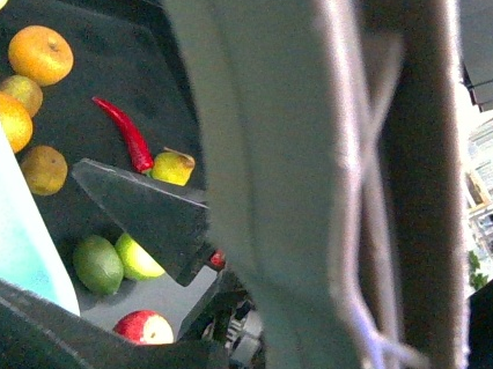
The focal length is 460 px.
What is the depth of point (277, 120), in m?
0.05
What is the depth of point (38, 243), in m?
0.22
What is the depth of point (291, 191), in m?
0.05
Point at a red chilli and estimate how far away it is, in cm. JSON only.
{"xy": [126, 134], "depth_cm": 72.0}
